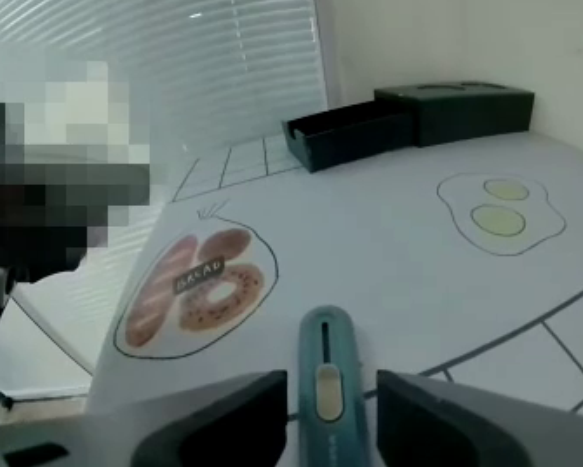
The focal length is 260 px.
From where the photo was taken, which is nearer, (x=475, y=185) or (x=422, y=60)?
(x=475, y=185)

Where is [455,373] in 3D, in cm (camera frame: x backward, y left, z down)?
(-10.3, -7.8, 6.9)

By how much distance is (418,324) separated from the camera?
0.131 meters

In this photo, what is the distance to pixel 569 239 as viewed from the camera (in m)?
0.137

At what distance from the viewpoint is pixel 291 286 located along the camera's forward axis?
179 millimetres

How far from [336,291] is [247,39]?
0.524 meters

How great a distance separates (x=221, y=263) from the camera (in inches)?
8.59

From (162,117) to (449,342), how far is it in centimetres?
61.1

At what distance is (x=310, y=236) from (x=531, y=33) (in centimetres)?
47.7

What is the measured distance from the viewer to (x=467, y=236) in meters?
0.174

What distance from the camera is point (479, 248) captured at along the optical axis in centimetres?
16.2

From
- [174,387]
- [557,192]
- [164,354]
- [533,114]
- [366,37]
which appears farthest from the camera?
[366,37]

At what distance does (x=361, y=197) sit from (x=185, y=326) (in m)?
0.193

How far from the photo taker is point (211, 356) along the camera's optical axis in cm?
14.8

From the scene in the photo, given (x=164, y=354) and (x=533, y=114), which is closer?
(x=164, y=354)

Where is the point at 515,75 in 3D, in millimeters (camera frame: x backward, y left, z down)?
(-316, -370, -279)

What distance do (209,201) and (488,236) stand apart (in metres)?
0.301

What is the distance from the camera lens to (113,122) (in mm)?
503

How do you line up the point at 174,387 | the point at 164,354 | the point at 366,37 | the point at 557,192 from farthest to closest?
1. the point at 366,37
2. the point at 557,192
3. the point at 164,354
4. the point at 174,387

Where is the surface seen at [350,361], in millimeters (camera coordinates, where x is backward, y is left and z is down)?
(-108, -26, 58)

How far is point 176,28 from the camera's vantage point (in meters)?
0.431

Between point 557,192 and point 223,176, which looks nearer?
point 557,192

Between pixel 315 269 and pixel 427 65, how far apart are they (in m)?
0.551
